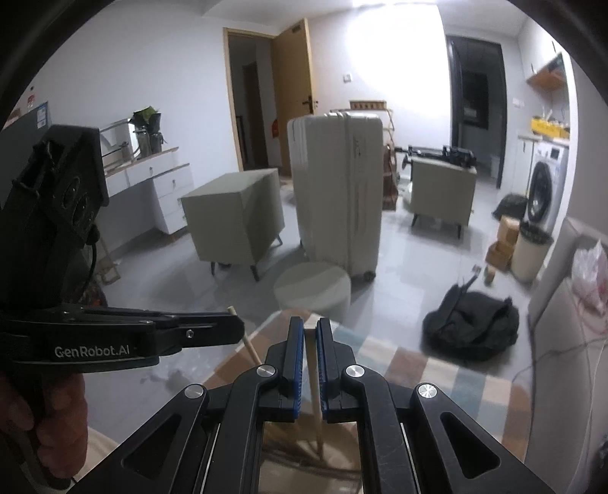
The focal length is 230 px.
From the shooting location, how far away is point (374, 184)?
80.7cm

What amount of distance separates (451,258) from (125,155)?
2538mm

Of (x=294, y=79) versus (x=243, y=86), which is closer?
(x=294, y=79)

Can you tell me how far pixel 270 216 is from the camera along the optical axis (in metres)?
1.184

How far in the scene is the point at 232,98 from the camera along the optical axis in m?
1.954

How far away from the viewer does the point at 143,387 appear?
0.637 metres

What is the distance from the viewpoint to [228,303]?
102.6 centimetres

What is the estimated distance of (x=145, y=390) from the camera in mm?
628

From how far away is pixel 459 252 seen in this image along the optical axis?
48.42 inches

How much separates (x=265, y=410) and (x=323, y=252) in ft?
2.906

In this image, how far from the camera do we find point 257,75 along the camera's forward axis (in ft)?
8.362

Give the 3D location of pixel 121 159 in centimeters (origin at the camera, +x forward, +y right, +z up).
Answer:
(133.2, -158.0, 87.6)

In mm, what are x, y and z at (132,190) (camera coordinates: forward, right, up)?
(1497, -1519, 630)

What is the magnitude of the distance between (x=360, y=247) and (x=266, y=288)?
0.476m

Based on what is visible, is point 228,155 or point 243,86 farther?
point 243,86

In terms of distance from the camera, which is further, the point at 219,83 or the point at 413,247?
the point at 219,83

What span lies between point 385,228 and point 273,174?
2.731 ft
